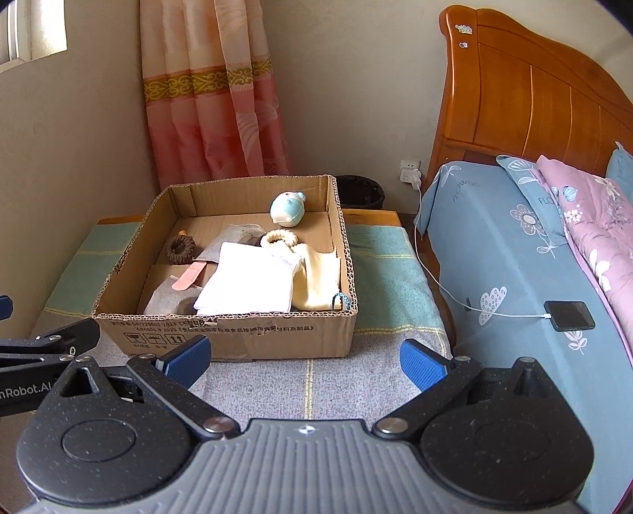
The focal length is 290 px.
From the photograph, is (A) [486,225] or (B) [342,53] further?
(B) [342,53]

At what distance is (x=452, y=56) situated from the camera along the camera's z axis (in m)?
0.707

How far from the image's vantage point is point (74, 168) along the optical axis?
1.313 ft

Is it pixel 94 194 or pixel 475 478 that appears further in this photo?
pixel 94 194

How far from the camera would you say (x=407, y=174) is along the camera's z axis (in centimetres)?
117.7

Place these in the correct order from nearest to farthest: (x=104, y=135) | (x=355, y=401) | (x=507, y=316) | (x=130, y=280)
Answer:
1. (x=355, y=401)
2. (x=130, y=280)
3. (x=104, y=135)
4. (x=507, y=316)

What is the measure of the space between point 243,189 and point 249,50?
0.484 metres

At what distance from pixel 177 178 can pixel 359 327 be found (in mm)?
676

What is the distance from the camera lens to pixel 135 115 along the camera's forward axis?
1.893 ft

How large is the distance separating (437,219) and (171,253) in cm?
91.7

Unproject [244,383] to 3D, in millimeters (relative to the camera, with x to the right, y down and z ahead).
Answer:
(-63, 111, 275)

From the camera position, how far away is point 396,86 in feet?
3.044

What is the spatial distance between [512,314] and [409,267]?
0.379 metres

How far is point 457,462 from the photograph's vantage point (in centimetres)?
3.8

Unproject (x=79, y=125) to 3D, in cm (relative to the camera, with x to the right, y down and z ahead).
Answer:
(-43.9, -28.3, 38.4)

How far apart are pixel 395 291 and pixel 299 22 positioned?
995 mm

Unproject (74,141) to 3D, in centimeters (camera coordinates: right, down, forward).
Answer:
(-43.9, -24.6, 38.3)

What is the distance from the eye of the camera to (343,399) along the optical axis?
0.265 meters

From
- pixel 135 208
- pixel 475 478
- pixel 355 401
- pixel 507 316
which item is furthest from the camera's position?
pixel 135 208

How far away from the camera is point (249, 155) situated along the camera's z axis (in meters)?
0.757

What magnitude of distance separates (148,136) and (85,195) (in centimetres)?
31.5

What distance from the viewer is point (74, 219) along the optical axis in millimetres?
420

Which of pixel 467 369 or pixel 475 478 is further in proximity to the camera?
pixel 467 369
